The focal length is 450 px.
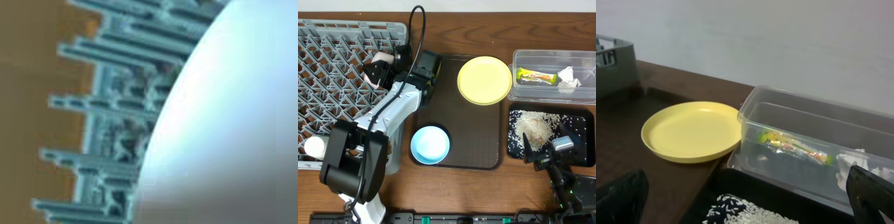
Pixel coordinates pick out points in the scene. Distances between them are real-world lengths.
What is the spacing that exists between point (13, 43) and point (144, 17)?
0.762 feet

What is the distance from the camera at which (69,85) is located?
2.113ft

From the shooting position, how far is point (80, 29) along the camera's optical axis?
2.143 ft

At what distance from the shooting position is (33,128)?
0.62 m

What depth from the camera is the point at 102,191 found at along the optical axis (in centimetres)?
46.5

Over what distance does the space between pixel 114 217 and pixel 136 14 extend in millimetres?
209

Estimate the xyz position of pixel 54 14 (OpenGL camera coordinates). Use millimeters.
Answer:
(-136, 139, -634)

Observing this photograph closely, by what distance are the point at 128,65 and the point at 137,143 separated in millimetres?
90

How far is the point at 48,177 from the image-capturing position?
62.5 cm

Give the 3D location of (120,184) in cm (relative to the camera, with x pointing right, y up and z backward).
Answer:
(-2.9, -7.2, -43.5)

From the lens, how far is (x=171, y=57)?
0.39 metres

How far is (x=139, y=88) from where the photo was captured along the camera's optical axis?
1.465 feet

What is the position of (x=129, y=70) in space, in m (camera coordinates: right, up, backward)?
(-0.021, 0.043, -0.469)

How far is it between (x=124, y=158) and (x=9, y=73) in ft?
0.83

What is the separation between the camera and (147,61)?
16.90 inches

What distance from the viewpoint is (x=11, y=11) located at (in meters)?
0.60
